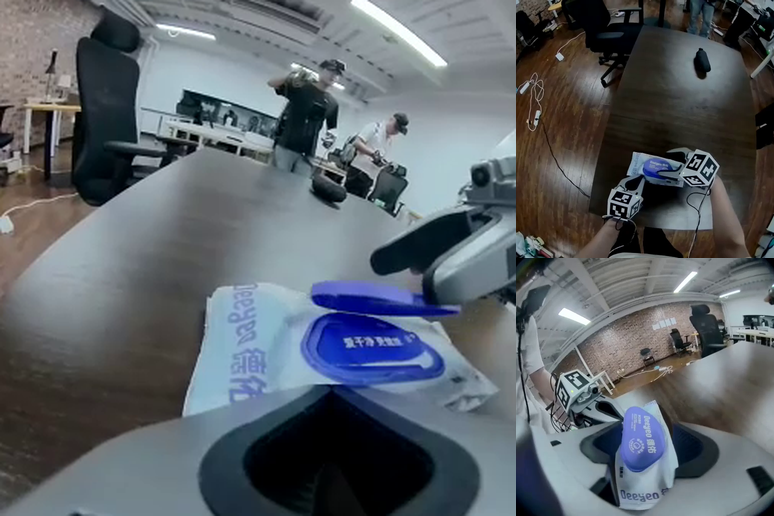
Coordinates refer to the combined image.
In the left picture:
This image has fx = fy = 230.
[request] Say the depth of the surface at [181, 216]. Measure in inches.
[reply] 11.7
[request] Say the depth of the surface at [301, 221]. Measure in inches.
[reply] 16.4
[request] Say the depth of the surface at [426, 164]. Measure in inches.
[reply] 104.0
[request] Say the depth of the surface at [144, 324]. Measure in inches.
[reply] 5.9
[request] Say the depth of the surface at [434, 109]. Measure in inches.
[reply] 97.6
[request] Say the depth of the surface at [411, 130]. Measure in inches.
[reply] 116.7
